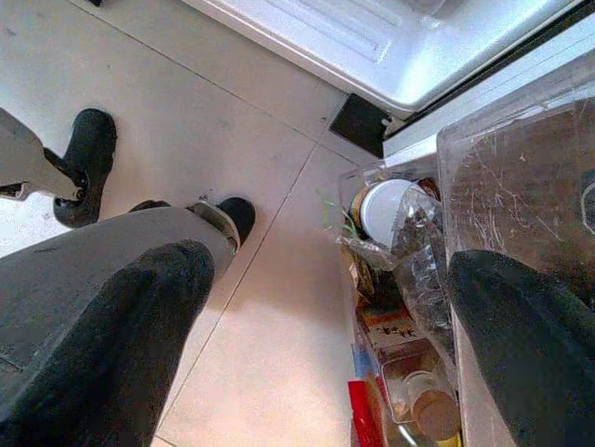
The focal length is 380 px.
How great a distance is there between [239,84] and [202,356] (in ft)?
1.54

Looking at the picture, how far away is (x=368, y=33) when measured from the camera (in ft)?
1.71

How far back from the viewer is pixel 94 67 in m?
0.62

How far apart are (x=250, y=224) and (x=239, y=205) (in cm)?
3.8

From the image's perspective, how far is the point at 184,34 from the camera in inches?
24.08

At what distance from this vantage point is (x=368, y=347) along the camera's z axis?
47.2 centimetres

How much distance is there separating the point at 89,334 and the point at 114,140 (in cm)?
64.7

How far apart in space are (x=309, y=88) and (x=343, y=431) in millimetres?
601

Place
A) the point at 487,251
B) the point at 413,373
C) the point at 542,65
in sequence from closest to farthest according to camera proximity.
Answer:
the point at 487,251, the point at 542,65, the point at 413,373

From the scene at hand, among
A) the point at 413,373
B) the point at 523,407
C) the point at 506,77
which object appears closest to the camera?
the point at 523,407

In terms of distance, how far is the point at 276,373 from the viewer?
66.3 centimetres

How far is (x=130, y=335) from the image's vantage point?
6.4cm

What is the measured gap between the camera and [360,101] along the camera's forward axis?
59.6cm

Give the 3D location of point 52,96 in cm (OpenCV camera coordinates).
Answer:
(-40.8, -20.4, 62.5)

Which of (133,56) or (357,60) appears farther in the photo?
(133,56)

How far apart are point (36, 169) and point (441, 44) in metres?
0.52

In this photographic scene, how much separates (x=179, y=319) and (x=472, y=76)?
36.6 cm

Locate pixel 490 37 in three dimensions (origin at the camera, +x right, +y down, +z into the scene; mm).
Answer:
(170, -159, 330)

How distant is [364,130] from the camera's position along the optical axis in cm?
61.3

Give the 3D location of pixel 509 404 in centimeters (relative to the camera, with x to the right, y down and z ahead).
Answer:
(4.4, 3.9, 7.8)

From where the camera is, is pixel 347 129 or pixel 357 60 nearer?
pixel 357 60

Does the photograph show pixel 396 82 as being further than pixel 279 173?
No

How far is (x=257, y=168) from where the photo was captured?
2.099 feet
